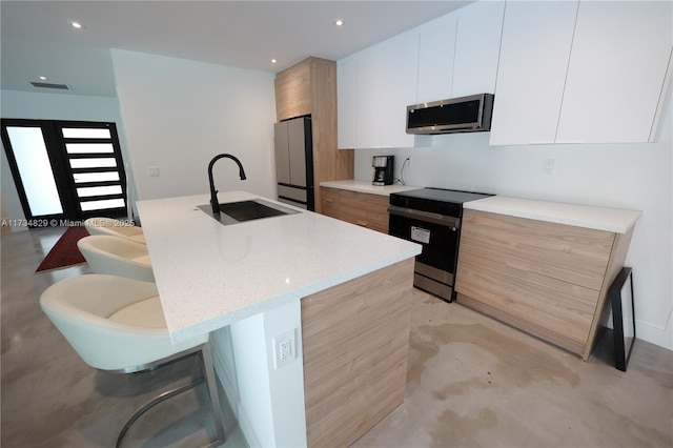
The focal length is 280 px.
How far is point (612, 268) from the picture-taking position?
1641 millimetres

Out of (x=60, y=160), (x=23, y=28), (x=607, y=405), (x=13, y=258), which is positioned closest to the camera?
(x=607, y=405)

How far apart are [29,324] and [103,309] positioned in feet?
6.12

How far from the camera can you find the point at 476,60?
7.43ft

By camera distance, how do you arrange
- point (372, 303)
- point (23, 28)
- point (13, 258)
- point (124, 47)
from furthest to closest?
point (13, 258)
point (124, 47)
point (23, 28)
point (372, 303)

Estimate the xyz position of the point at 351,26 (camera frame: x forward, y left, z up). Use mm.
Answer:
(2629, -144, 1864)

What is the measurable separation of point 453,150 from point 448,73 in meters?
0.72

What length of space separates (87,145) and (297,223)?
6557 mm

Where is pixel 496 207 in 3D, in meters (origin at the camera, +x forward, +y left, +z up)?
(2.03, -1.17, 0.12)

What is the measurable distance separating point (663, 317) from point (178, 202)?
3.85 metres

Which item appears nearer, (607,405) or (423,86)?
(607,405)

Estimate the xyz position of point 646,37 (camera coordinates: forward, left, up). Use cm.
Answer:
(155, -172, 104)

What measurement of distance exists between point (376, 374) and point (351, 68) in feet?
11.0

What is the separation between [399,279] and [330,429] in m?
0.69

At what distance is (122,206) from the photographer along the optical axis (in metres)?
6.37

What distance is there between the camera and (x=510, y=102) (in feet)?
6.95

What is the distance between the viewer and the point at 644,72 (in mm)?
1572

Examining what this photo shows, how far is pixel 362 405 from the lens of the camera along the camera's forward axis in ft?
4.18

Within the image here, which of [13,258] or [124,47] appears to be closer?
[124,47]

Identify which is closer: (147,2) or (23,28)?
(147,2)

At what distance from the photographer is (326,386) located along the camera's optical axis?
110cm

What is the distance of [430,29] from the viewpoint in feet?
8.34

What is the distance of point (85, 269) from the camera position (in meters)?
3.41
